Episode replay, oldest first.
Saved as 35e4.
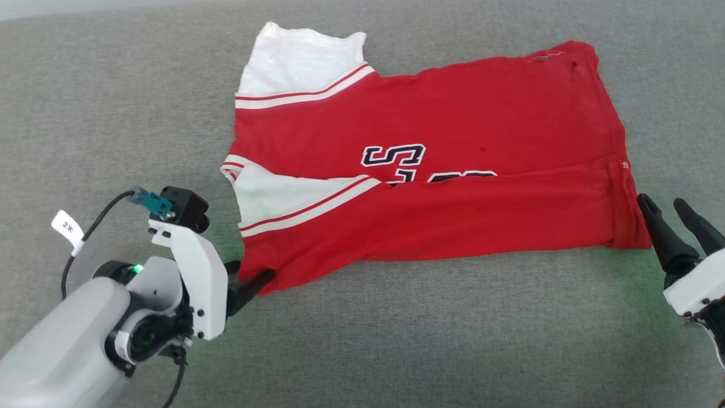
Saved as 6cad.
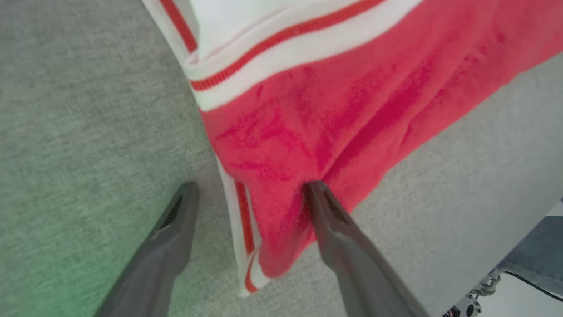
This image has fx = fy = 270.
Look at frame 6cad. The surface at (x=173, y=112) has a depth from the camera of 9 cm.
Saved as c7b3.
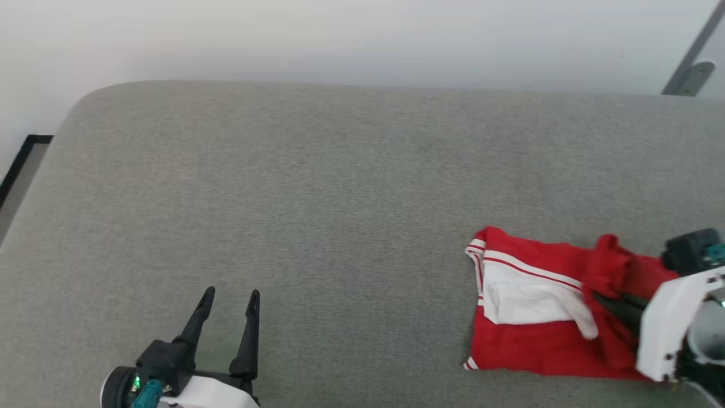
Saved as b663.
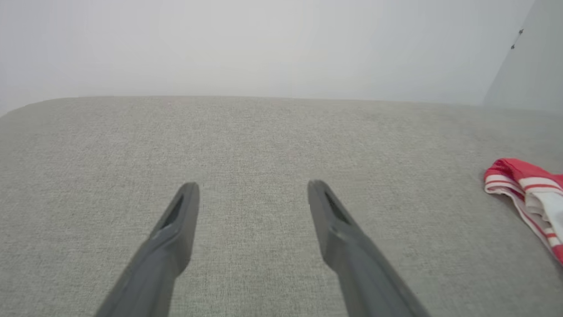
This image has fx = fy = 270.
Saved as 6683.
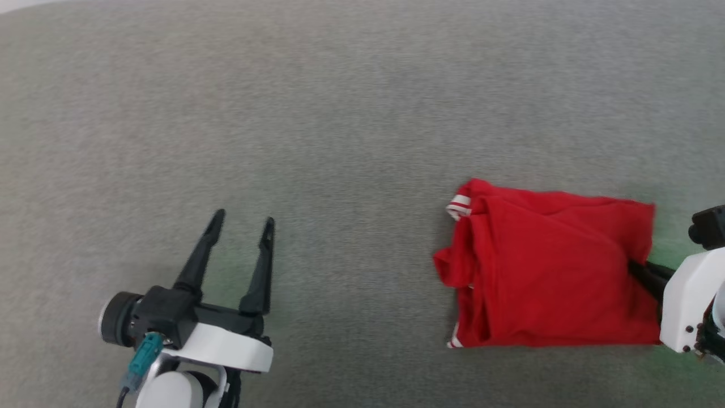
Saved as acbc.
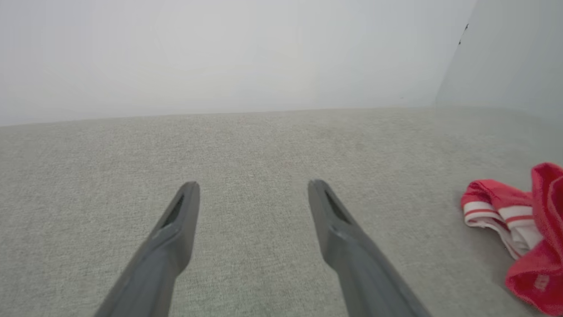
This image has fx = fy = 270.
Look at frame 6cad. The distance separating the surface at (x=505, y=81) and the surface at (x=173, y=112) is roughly 17 cm.
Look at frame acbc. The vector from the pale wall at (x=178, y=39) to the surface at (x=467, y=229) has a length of 48 cm.
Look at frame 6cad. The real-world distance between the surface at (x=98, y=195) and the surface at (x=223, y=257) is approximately 5 cm.
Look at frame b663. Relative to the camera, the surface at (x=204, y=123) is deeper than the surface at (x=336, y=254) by 27 cm.
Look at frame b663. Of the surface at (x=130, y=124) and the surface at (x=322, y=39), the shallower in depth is the surface at (x=130, y=124).
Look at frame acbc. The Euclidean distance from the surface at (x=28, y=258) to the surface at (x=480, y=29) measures 92 cm.
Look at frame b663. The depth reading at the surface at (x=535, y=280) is 22 cm.
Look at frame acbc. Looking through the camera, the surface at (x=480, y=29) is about 69 cm away.
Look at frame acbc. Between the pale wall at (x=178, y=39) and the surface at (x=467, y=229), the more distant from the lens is the pale wall at (x=178, y=39).
